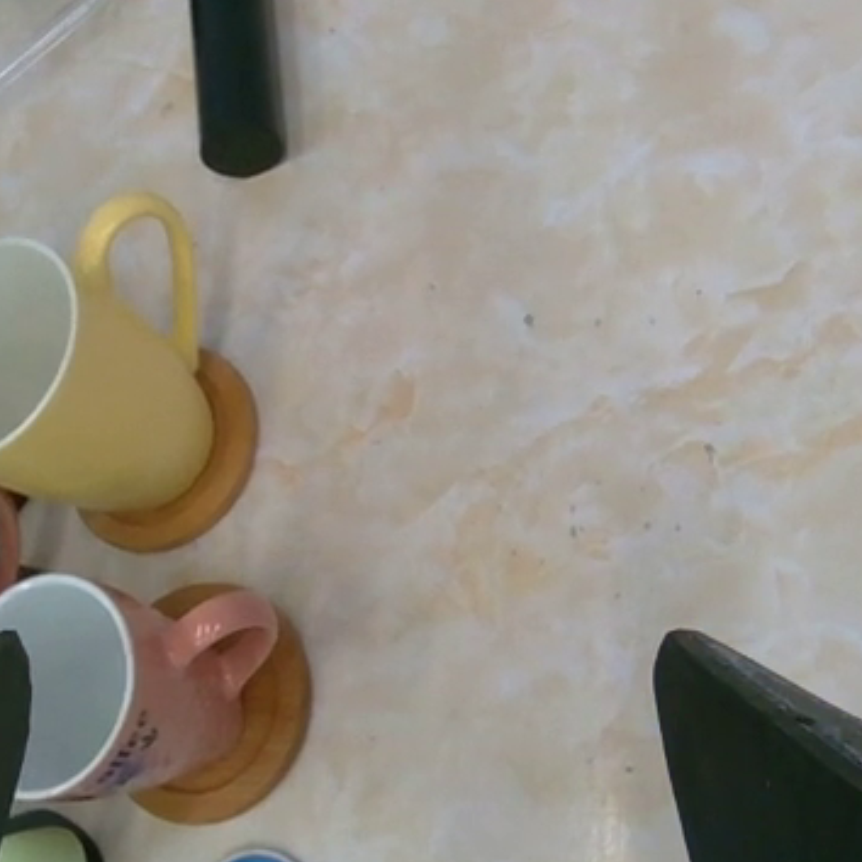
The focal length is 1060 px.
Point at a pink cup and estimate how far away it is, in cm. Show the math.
Position in the image: (142, 670)
Edge pixels: (122, 595), (122, 790)
Apparent size = 790 - 595 = 195 px
Actual size ~ 6.0 cm
Depth = focal length * actual size / apparent size = 1060 * 6.0 / 195 = 32.6 cm
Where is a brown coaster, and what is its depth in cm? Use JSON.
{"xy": [213, 792], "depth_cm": 38.3}
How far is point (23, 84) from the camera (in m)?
0.55
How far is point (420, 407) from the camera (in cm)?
40.1
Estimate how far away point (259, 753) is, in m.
0.38
